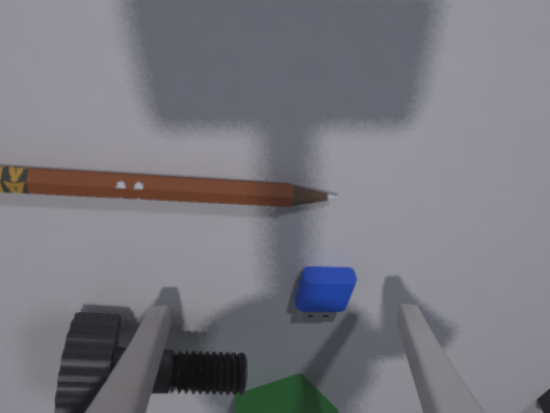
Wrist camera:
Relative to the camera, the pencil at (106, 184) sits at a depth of 12.3 cm.
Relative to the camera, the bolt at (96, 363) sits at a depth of 14.5 cm.
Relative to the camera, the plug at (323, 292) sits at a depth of 16.2 cm.
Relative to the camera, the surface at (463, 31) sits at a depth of 11.0 cm.
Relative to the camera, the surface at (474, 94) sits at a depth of 12.2 cm.
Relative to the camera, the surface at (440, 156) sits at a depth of 13.6 cm.
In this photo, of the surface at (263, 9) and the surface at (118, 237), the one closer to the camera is the surface at (263, 9).
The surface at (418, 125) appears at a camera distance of 12.7 cm.
